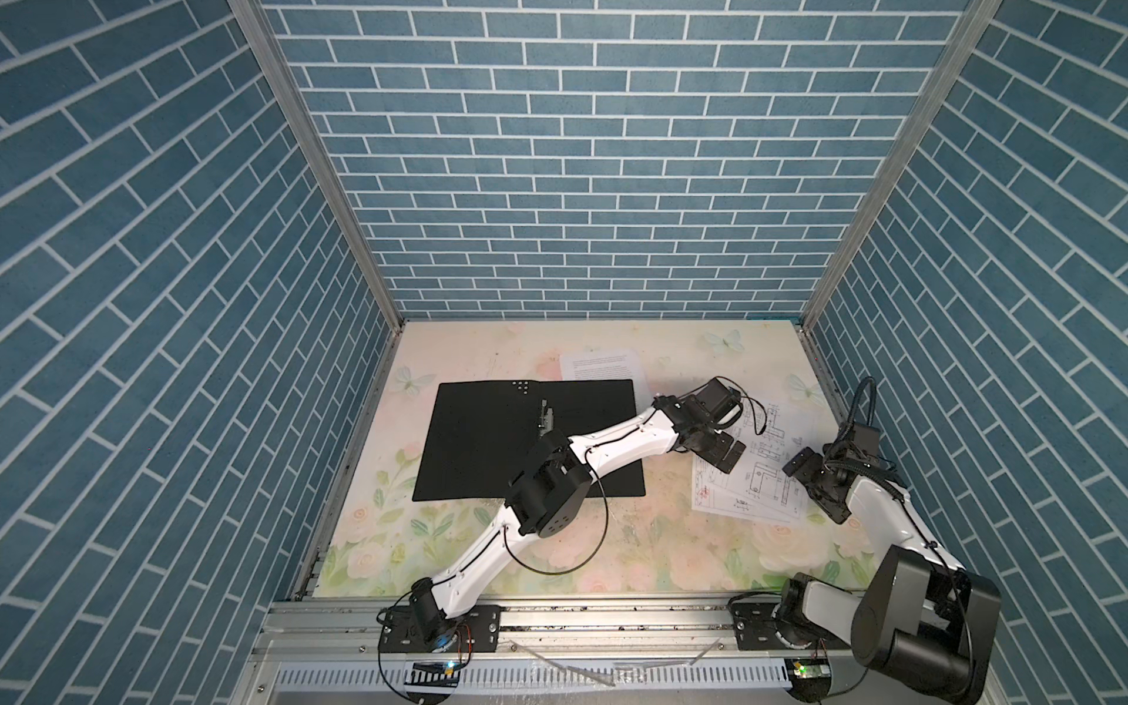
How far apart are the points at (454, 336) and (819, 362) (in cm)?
103.2
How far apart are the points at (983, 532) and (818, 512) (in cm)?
25.3
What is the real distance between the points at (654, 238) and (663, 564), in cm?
73.4
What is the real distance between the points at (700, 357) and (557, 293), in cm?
43.0
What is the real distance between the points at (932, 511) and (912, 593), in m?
0.534
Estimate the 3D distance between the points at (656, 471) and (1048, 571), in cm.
61.1
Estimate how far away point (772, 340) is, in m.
1.228
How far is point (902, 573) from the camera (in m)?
0.428
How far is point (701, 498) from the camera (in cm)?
91.0
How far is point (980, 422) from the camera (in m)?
0.731
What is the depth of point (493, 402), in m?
1.062
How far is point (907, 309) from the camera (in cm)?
89.4
